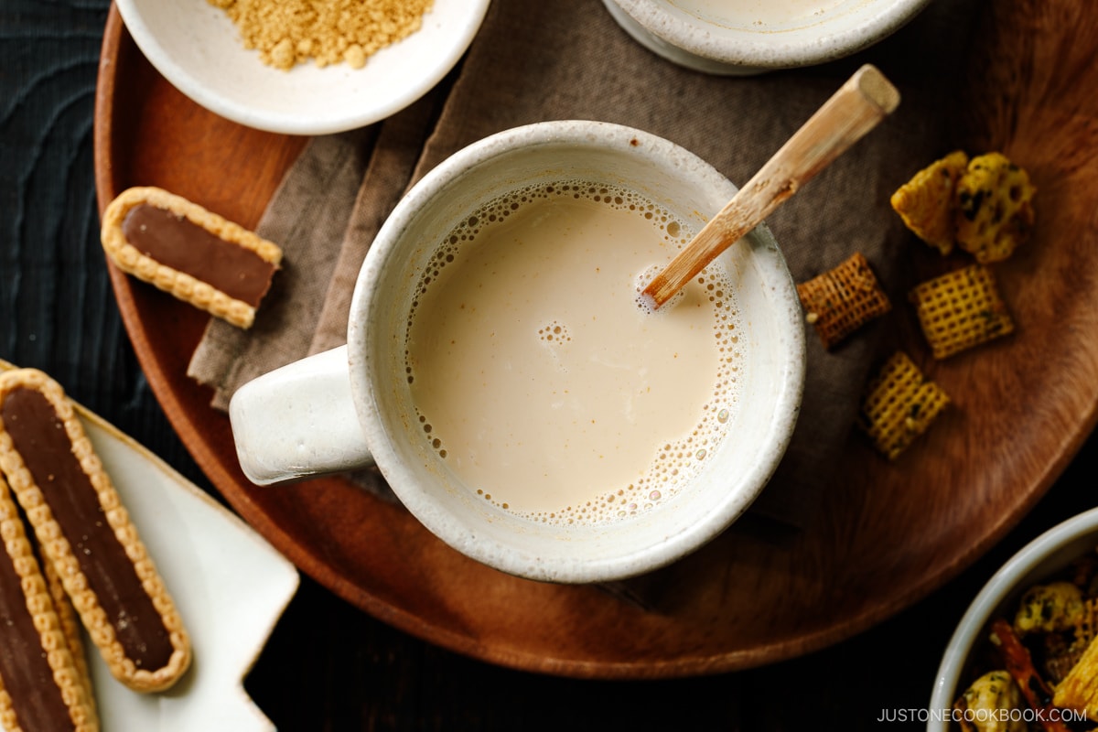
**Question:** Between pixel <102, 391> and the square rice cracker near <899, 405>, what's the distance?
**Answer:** Approximately 8.3 inches.

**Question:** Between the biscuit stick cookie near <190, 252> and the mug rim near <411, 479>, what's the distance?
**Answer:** Approximately 3.8 inches.

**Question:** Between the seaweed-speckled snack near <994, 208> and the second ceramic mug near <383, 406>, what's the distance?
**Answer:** Approximately 6.0 inches.

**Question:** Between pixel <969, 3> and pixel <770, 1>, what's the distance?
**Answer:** Approximately 2.0 inches.

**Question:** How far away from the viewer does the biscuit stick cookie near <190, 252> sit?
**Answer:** Approximately 13.2 inches.

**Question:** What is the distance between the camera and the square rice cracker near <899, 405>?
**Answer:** Approximately 13.1 inches.

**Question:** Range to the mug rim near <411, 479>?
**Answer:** Approximately 10.8 inches.

